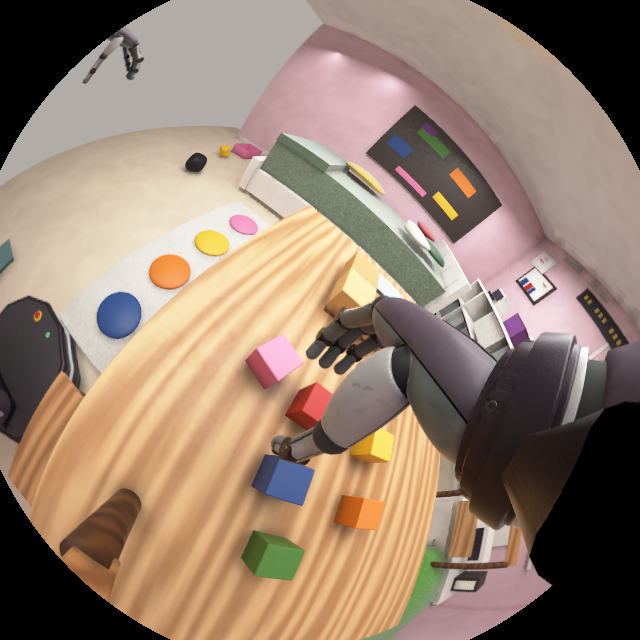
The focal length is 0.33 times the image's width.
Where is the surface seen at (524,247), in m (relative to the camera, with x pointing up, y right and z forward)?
(1.299, 3.664, 2.390)

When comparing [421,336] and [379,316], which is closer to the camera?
[421,336]

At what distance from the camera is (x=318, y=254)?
596 mm

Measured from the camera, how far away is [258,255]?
44.8cm

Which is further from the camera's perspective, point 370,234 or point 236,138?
point 236,138

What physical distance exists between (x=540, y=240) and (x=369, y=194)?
11.062 ft

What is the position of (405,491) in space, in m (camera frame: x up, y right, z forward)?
(-0.395, 0.197, 0.350)

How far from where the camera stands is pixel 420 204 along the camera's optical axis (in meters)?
2.77

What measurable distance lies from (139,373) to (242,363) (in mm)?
160

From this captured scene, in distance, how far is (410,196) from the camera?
2746 mm

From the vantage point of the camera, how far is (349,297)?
17.55 inches

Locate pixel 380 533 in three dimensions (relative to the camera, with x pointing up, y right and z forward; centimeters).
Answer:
(-42.9, 12.2, 26.0)

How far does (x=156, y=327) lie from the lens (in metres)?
0.25

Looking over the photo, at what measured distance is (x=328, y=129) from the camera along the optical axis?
2371 millimetres

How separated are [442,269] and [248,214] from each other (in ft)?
7.64

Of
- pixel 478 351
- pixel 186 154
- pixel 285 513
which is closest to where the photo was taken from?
pixel 478 351

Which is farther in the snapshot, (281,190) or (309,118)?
(309,118)

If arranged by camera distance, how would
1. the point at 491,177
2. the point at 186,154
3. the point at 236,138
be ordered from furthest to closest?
the point at 236,138 → the point at 491,177 → the point at 186,154

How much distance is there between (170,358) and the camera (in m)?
0.24

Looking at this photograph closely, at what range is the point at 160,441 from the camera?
0.18 metres

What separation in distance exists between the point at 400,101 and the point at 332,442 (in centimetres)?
381.8

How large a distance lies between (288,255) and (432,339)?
48.6 cm

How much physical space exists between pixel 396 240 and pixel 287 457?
210.3 cm
